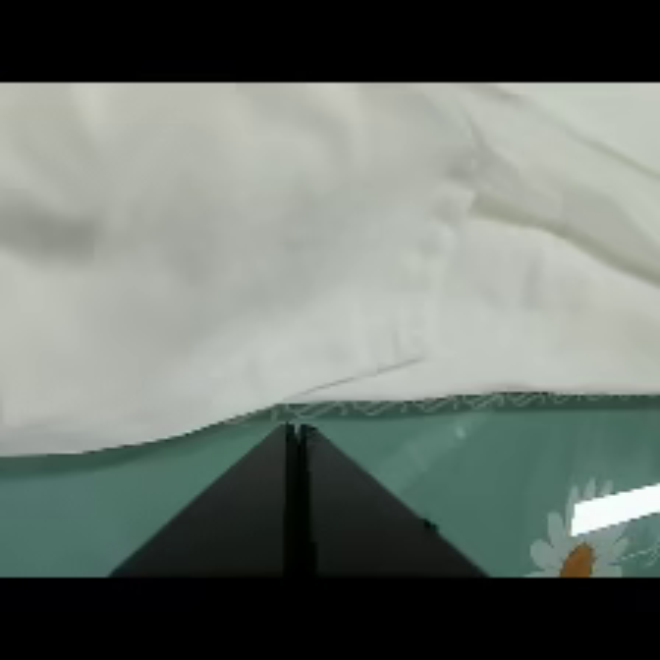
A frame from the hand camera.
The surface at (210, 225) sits 0.24 m from the camera.
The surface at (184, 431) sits 0.25 m from the camera.
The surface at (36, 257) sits 0.20 m from the camera.
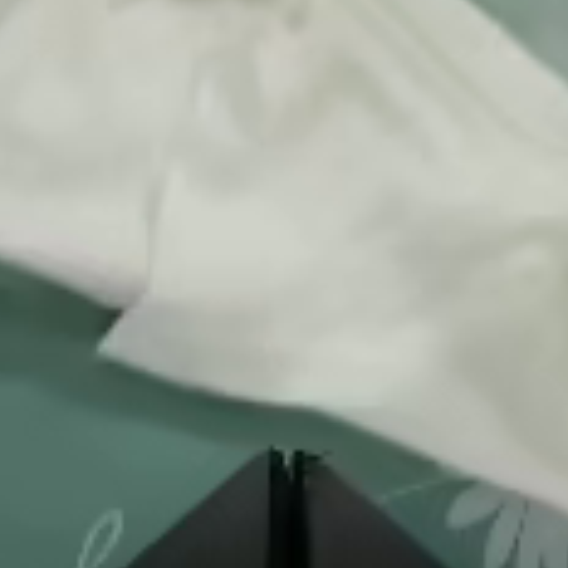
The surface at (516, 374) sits 0.46 m from the camera.
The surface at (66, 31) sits 0.36 m from the camera.
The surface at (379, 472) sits 0.42 m from the camera.
